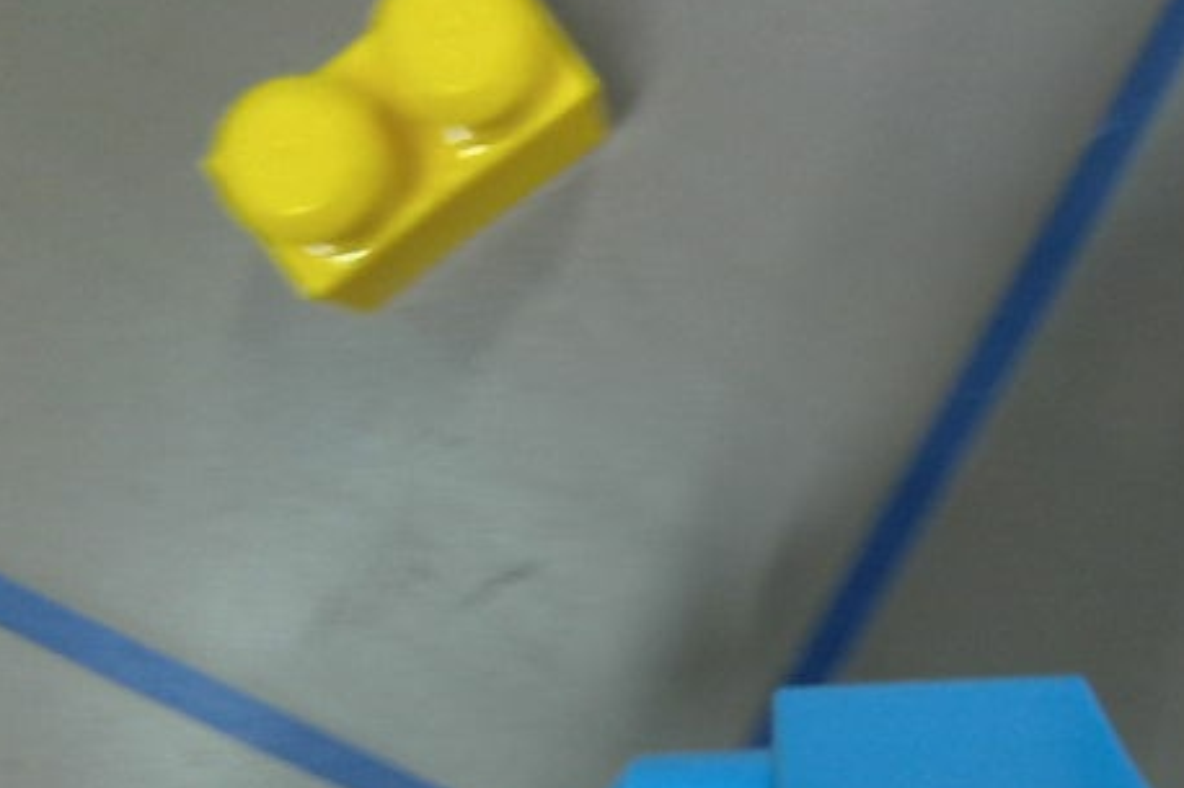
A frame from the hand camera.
the yellow block_width (centimetres) = 4
the yellow block z-depth (centimetres) = 20
the yellow block tip-to-tip length (centimetres) = 6
